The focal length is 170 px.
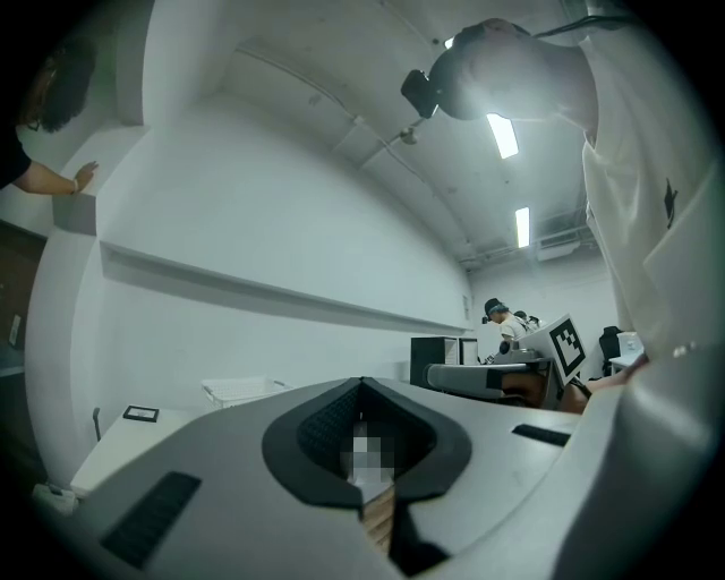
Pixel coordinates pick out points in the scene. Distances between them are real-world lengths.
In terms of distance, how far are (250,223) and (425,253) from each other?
2400 mm

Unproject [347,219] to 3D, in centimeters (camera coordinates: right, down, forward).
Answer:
(-13.7, -64.4, 152.1)

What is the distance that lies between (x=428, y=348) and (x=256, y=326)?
145.6 cm

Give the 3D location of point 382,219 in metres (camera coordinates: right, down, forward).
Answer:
(0.241, -0.823, 1.941)

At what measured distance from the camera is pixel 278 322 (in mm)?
1078

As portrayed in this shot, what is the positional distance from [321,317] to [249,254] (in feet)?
2.267

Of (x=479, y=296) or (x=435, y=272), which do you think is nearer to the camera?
(x=435, y=272)

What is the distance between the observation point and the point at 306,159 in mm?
1317

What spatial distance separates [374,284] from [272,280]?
910 millimetres

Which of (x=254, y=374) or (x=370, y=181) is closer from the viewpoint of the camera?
(x=254, y=374)

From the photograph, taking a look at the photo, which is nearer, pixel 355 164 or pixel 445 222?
pixel 355 164

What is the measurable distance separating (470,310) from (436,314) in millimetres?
2322

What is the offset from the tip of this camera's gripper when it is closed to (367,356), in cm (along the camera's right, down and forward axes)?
(4.5, 59.4, 145.3)

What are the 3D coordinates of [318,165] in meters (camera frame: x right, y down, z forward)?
(-0.412, -1.174, 1.410)

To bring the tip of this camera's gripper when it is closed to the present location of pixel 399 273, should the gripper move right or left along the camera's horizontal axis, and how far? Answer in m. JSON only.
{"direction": "right", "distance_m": 0.421}

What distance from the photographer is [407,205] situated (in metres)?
2.517

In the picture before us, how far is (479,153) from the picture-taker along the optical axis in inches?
65.64

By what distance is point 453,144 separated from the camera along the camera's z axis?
1632mm

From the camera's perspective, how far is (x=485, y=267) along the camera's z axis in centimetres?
425.6

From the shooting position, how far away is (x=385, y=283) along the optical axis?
1.713 m

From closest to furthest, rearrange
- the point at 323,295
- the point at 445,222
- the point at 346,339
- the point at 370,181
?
1. the point at 323,295
2. the point at 346,339
3. the point at 370,181
4. the point at 445,222

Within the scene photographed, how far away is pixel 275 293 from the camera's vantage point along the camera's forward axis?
1.105 metres

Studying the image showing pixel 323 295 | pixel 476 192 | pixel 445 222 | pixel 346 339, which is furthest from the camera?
pixel 445 222

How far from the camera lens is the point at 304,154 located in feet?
4.293

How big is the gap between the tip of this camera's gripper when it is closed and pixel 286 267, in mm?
1068

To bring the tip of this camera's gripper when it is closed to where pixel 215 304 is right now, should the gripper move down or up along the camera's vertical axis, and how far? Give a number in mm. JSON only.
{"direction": "down", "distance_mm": 40}

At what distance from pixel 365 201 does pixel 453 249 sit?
2.730 meters
